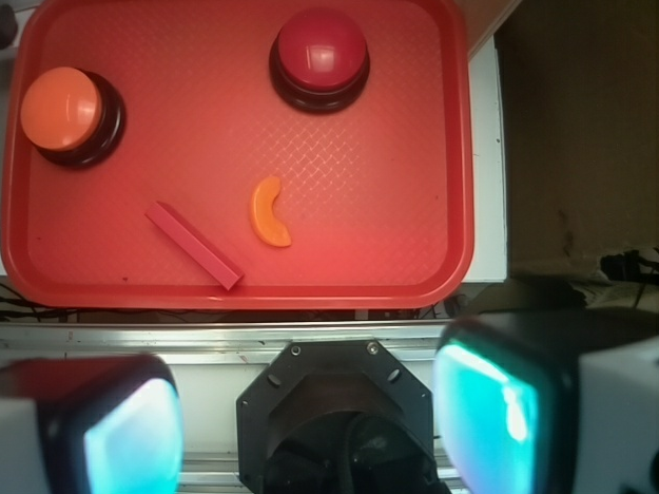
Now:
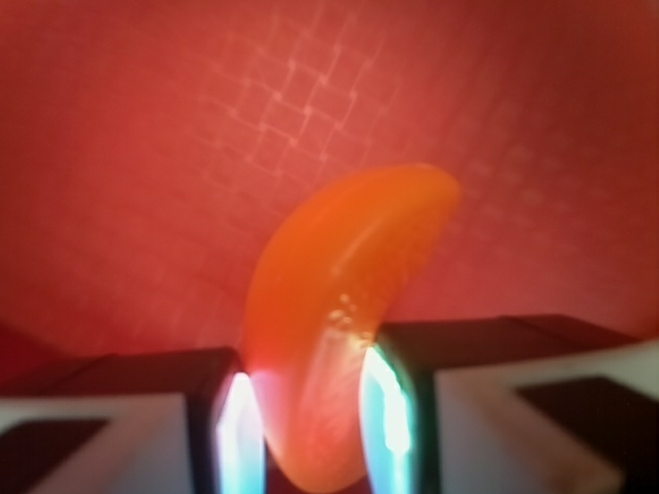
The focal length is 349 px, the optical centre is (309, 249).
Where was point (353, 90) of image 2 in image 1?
[305, 180]
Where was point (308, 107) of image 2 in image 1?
[291, 180]
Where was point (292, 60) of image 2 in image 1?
[291, 166]
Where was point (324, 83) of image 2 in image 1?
[297, 176]
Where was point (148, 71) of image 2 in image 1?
[251, 154]
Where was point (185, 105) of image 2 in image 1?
[258, 167]
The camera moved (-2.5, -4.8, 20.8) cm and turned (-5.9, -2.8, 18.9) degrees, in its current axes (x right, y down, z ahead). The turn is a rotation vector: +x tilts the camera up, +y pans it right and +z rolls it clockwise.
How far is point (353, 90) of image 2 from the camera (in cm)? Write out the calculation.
In image 1: (305, 180)
Lens distortion: small
Without the rotation = (305, 180) rotated by (5.9, 2.8, -18.9) degrees = (293, 145)
Disparity in x = 293 - 353 = -60 px
Pixels from centre = 293 - 309 = -16 px
Depth = (focal length * move right - pixels from centre * move ahead) / disparity = (349 * (-2.5) - (-16) * 20.8) / (-60) = (-872.5 - (-332.8)) / (-60) = -539.7 / (-60) = 9.0 cm
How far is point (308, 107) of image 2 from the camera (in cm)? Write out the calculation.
In image 1: (291, 180)
Lens distortion: small
Without the rotation = (291, 180) rotated by (5.9, 2.8, -18.9) degrees = (280, 150)
Disparity in y = 150 - 107 = 43 px
Pixels from centre = 150 - 249 = -99 px
Depth = (focal length * move down - pixels from centre * move ahead) / disparity = (349 * (-4.8) - (-99) * 20.8) / 43 = (-1675.2 - (-2059.2)) / 43 = 384 / 43 = 8.9 cm
